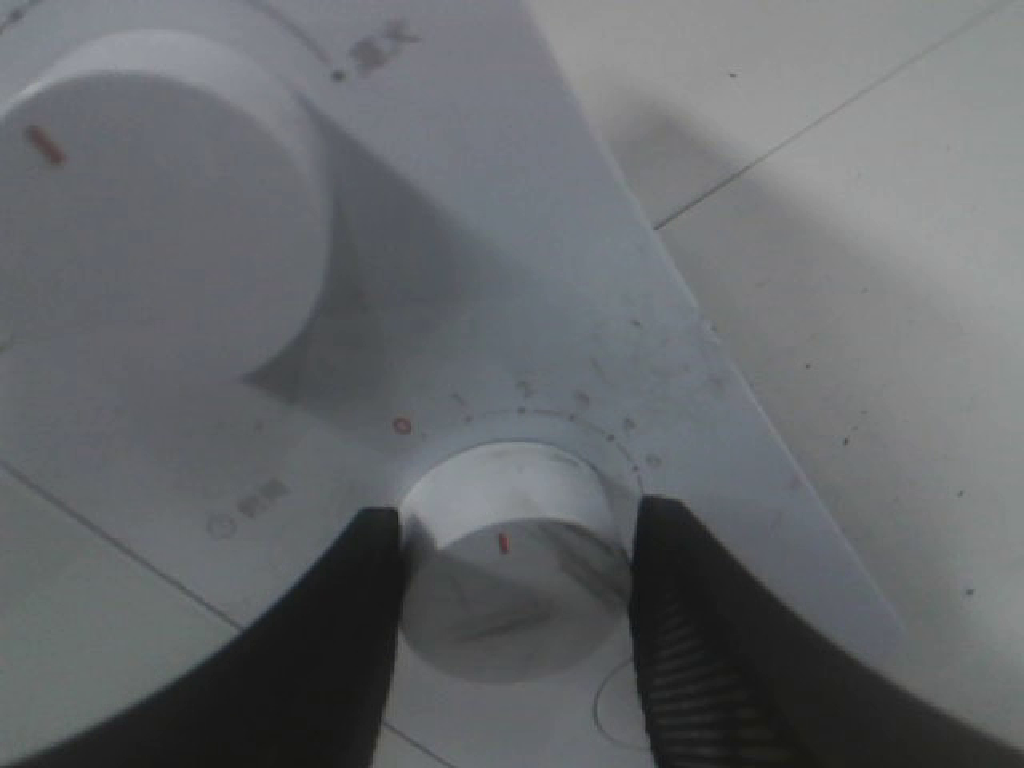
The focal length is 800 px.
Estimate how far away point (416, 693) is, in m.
0.153
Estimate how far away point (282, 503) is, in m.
0.126
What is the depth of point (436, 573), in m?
0.115
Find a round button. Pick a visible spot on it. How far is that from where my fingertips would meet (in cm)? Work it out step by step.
Where the fingertips would meet: pixel (513, 560), depth ≈ 12.0 cm
Round button: pixel (165, 184), depth ≈ 8.3 cm
Ahead = object depth − fingertip depth = 8.3 − 12.0 = -3.7 cm
Right of the fingertips ≈ -3.6 cm
Down from the fingertips ≈ -4.9 cm
Straight-line distance = √(ahead² + right² + down²) = √((-3.7)² + (-3.6)² + (-4.9)²) = 7.1 cm
